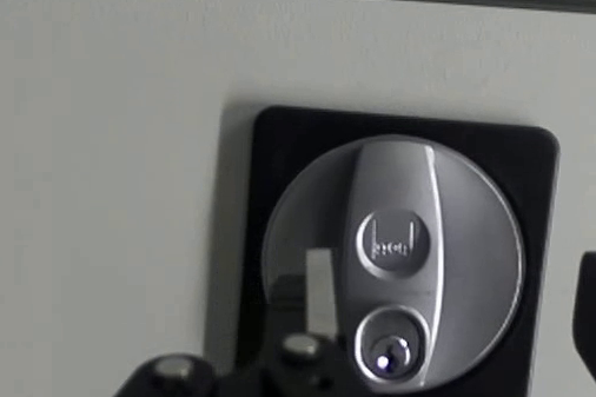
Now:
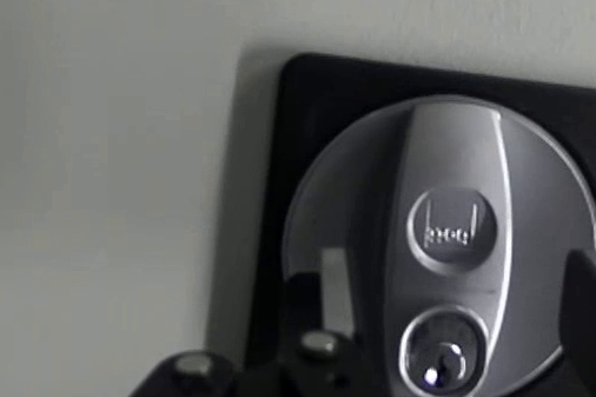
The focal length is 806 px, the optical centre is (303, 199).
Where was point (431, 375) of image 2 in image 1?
[382, 362]
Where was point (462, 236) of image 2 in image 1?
[402, 248]
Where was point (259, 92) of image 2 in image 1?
[238, 137]
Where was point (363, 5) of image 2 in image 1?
[319, 65]
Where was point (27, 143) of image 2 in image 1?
[57, 185]
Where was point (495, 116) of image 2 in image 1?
[428, 150]
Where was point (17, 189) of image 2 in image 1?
[50, 222]
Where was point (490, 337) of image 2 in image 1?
[430, 331]
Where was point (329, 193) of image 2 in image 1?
[296, 217]
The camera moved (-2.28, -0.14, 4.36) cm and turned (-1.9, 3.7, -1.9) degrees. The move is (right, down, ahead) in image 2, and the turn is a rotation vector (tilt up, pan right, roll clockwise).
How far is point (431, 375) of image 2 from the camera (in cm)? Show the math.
In image 1: (382, 362)
Lens distortion: small
With the camera's turn undone = (382, 362) rotated by (1.9, -3.7, 1.9) degrees = (324, 335)
Disparity in x = 324 - 431 = -107 px
Pixels from centre = 324 - 303 = 21 px
Depth = (focal length * move right - pixels from centre * move ahead) / disparity = (806 * (-2.28) - 21 * 4.36) / (-107) = (-1837.68 - 91.56) / (-107) = -1929.24 / (-107) = 18.0 cm
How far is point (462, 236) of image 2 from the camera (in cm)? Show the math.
In image 1: (402, 248)
Lens distortion: small
With the camera's turn undone = (402, 248) rotated by (1.9, -3.7, 1.9) degrees = (348, 223)
Disparity in x = 348 - 462 = -114 px
Pixels from centre = 348 - 303 = 45 px
Depth = (focal length * move right - pixels from centre * move ahead) / disparity = (806 * (-2.28) - 45 * 4.36) / (-114) = (-1837.68 - 196.2) / (-114) = -2033.88 / (-114) = 17.8 cm
